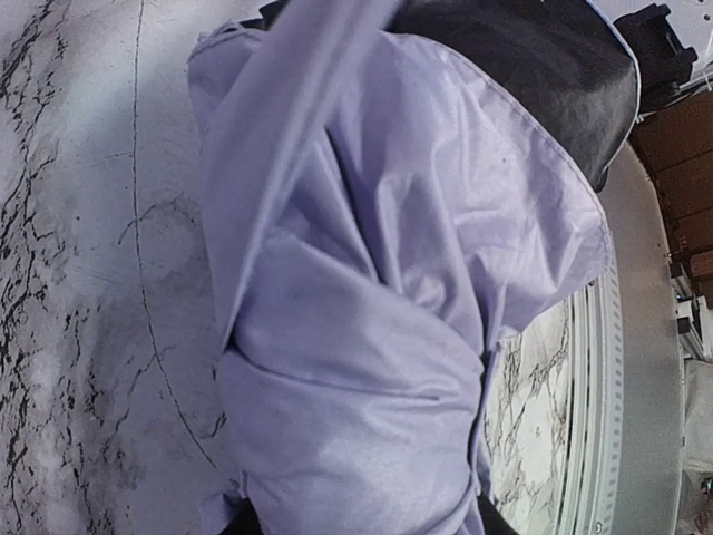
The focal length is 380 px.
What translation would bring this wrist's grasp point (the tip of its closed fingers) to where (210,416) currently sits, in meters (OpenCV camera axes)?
(-0.044, -0.013, 0.002)

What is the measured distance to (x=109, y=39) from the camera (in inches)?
3.82

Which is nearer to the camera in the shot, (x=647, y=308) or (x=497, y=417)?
(x=497, y=417)

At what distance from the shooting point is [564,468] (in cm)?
19.4

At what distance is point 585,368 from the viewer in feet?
0.768

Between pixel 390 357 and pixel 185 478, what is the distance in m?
0.079

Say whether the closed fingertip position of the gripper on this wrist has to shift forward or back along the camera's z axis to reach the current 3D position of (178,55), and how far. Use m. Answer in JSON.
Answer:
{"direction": "forward", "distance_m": 0.020}

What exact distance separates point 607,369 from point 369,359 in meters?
0.294

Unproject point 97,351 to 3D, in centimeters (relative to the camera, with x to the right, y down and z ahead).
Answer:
(-7.1, 2.0, 8.2)

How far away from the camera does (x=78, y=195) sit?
86 millimetres

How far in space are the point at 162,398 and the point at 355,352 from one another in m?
0.072

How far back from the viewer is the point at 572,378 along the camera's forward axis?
21.8 cm

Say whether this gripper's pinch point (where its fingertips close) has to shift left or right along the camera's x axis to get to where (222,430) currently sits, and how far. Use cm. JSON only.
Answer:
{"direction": "left", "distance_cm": 4.1}

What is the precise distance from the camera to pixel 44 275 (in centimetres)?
7.6

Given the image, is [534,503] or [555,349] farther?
[555,349]

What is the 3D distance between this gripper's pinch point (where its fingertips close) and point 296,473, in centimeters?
5.4

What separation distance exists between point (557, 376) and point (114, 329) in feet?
0.728

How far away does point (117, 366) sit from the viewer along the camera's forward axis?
0.275ft

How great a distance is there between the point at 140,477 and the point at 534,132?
123mm

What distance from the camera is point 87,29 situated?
0.092 metres

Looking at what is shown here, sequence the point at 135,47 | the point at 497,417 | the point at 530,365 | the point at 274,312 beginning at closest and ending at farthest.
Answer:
the point at 274,312
the point at 135,47
the point at 497,417
the point at 530,365

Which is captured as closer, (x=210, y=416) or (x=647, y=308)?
(x=210, y=416)

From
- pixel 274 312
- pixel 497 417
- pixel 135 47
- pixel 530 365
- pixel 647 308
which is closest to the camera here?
pixel 274 312

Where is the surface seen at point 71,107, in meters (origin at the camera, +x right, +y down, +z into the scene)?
(-0.094, -0.054, 0.087)

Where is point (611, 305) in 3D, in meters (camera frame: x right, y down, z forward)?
(0.220, 0.027, 0.285)

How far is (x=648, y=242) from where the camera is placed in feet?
1.494
